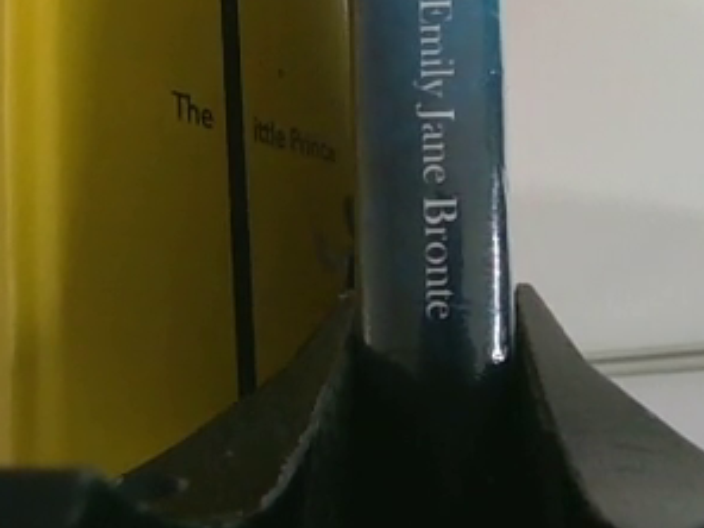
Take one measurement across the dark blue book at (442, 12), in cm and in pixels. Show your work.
True span ≈ 1.8 cm
Edge pixels: (356, 16), (499, 10)
Apparent span = √((499 − 356)² + (16 − 10)²) = 143 px
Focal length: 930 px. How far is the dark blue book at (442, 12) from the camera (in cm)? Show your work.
Depth = focal length × true span / apparent span = 930 × 1.8 / 143 = 11.7 cm
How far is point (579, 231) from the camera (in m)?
0.90
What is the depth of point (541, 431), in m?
0.09
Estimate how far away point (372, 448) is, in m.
0.08
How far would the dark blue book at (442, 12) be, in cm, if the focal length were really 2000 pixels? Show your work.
Depth = focal length × true span / apparent span = 2000 × 1.8 / 143 = 25.2 cm
